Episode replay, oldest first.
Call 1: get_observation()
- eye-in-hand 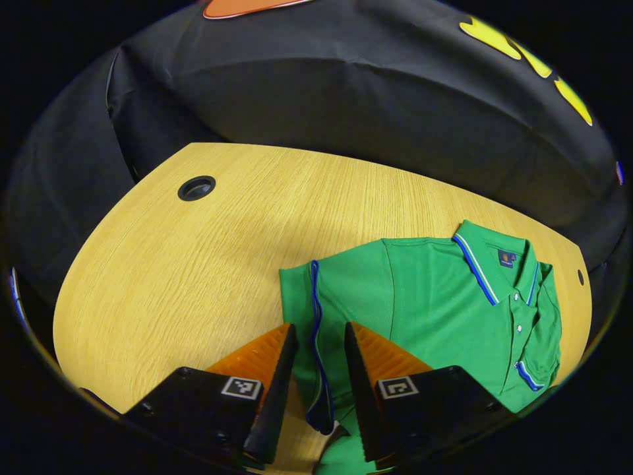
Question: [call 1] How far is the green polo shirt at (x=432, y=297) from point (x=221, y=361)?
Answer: 7.0 inches.

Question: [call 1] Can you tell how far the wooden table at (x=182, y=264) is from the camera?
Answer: 6.6 inches.

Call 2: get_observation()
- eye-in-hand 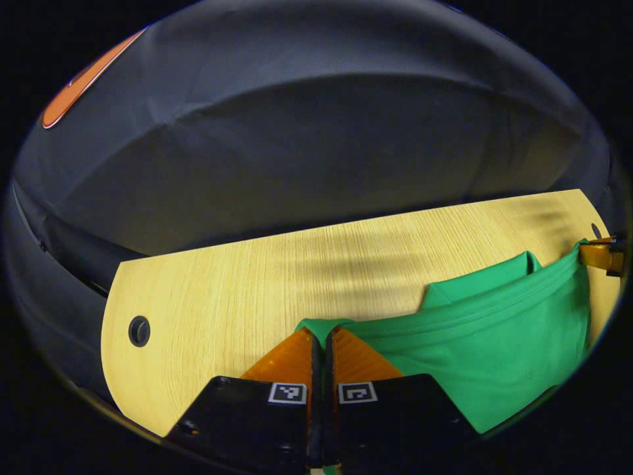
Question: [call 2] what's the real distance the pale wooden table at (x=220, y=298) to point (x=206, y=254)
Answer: 3.4 inches.

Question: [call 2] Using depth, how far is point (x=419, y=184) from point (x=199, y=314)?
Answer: 12.5 inches.

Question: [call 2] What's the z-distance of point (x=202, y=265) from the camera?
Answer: 10.1 inches.

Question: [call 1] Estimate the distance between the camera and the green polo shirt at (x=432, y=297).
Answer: 6.5 inches.

